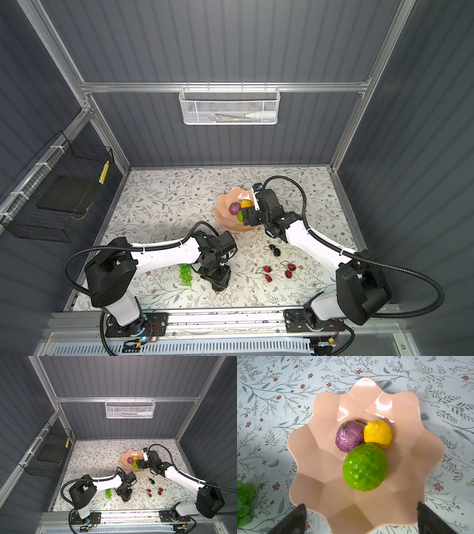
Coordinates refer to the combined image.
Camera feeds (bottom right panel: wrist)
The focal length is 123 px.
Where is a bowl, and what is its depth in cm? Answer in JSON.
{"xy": [311, 448], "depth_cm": 24.2}
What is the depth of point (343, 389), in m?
0.329
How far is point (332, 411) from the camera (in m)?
0.262
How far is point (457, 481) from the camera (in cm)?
21.9
